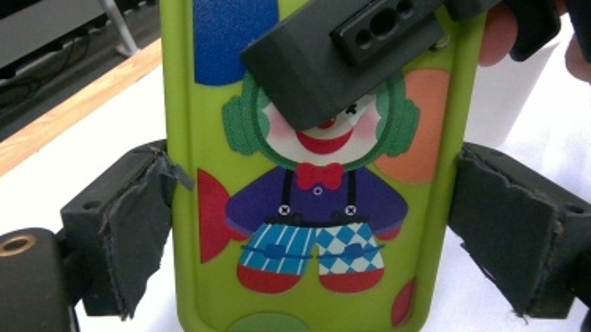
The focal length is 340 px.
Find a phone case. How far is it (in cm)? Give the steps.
Location: (310, 215)
Edges: (168, 148), (459, 148)
Span in the image = 459 − 168 = 291 px
True span ≈ 7.2 cm
Distance from the camera = focal length × true span ÷ span in the image = 340 × 7.2 ÷ 291 = 8.4 cm
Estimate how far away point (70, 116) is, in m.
0.41
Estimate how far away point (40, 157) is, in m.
0.34
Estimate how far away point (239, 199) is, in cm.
9.0
